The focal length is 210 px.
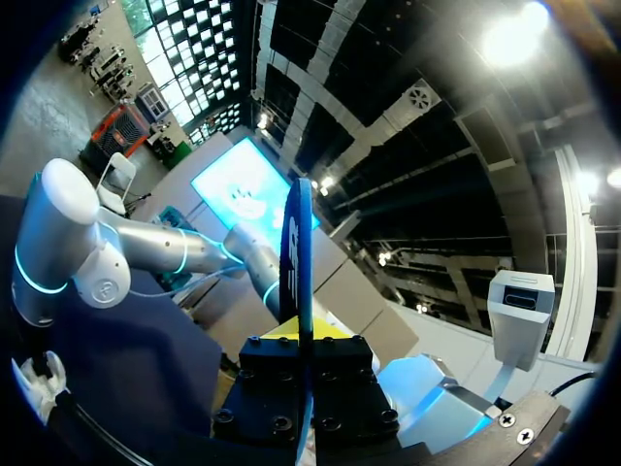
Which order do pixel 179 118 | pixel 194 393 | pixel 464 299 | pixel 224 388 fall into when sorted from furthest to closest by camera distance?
1. pixel 179 118
2. pixel 464 299
3. pixel 224 388
4. pixel 194 393

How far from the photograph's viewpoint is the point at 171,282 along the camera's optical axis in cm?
155.5

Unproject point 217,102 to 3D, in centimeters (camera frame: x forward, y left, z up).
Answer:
(755.3, 435.2, 648.6)

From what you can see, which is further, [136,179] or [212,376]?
[136,179]

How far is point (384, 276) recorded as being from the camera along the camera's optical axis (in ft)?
30.094

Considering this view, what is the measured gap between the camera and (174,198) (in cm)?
208.2

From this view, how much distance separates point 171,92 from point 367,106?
7.370 m

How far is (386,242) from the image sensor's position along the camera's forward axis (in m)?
8.214

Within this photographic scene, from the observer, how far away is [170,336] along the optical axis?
2.032 feet

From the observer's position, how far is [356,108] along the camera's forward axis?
17.494ft

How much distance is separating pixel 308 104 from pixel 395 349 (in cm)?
773.5

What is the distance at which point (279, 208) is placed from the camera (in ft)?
5.685

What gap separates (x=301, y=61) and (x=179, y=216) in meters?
6.759

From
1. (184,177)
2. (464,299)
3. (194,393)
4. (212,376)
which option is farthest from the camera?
(464,299)

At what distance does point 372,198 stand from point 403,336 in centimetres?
608.8

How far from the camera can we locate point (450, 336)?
188.5 centimetres

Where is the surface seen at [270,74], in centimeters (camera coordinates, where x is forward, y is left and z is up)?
(635.1, 158.3, 672.3)

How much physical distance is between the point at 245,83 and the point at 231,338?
10344 millimetres

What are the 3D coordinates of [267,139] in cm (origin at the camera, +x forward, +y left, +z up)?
(932.8, 207.9, 494.7)

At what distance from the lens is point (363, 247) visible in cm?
923.7

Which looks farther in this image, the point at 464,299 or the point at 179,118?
the point at 179,118

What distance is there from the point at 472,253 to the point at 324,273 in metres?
5.969

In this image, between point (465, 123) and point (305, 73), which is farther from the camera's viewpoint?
point (305, 73)
